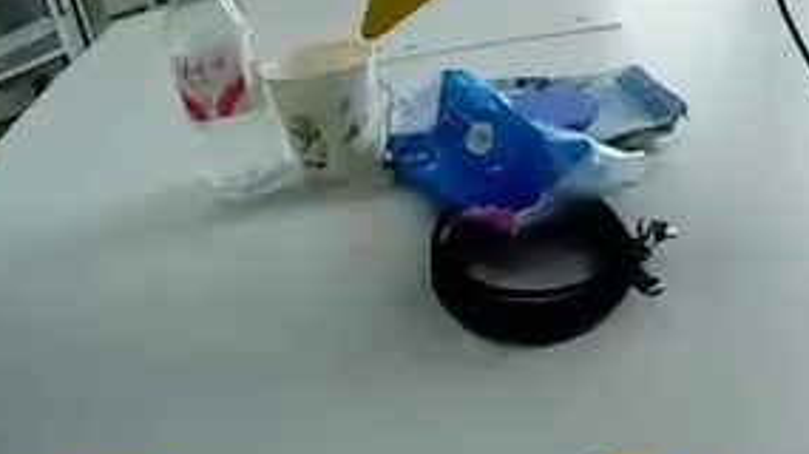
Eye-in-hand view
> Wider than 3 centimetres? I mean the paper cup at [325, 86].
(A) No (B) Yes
(B)
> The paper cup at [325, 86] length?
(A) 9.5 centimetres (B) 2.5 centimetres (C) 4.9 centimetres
(A)
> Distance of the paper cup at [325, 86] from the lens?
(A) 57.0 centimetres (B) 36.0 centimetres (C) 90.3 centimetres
(B)
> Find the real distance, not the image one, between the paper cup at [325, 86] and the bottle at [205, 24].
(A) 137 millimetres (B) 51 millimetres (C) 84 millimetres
(C)
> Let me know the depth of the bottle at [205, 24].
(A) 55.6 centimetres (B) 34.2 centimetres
(B)
